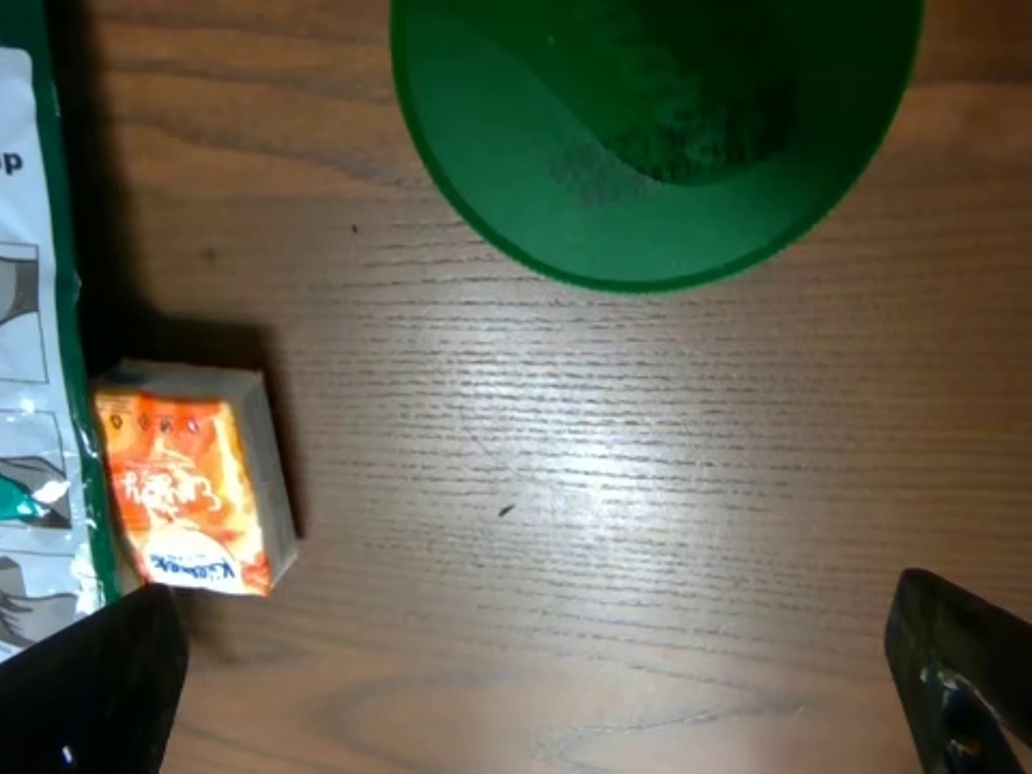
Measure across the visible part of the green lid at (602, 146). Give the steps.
Physical span ≈ 6.0 cm
Endpoints: (418, 146), (876, 146)
Apparent span = 876 − 418 = 458 px
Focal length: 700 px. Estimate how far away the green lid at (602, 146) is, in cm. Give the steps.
Depth = focal length × physical span / apparent span = 700 × 6.0 / 458 = 9.2 cm
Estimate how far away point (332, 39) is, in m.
0.172
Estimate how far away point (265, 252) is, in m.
0.202
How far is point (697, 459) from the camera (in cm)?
20.8
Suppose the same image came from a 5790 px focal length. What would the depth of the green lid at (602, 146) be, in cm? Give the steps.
Depth = focal length × physical span / apparent span = 5790 × 6.0 / 458 = 75.9 cm
